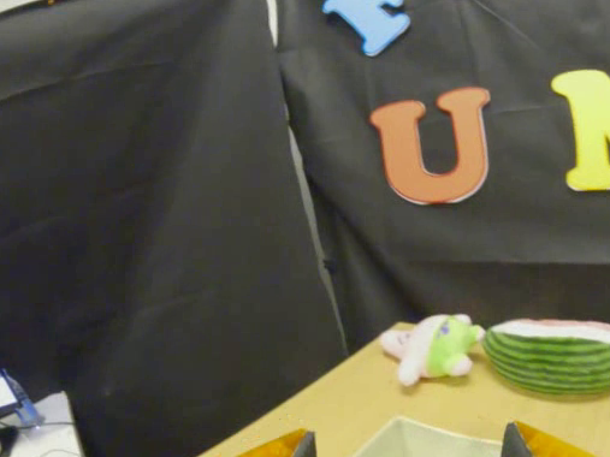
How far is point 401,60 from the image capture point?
1180 millimetres

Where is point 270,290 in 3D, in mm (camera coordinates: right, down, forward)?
(-127, 243, 1369)

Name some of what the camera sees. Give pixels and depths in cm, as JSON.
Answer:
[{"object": "watermelon-slice cushion", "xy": [563, 355], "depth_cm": 50.5}]

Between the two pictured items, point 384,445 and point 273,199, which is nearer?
point 384,445

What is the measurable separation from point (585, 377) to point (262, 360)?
1.053m

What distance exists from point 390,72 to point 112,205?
1.013m

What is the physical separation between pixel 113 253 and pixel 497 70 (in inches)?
49.84

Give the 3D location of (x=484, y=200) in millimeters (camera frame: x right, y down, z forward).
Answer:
(473, -100, 983)

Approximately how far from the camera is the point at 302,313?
1.410 metres

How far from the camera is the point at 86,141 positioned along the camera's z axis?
1.141m

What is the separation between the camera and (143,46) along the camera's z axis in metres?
1.262

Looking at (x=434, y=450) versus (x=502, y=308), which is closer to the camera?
(x=434, y=450)

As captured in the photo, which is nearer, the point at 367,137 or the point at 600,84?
the point at 600,84

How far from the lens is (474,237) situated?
1.009 metres

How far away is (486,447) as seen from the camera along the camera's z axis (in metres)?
0.290

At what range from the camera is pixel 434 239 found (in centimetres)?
111.4

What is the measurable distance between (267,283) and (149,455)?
809mm

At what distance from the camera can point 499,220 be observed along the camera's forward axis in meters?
0.947
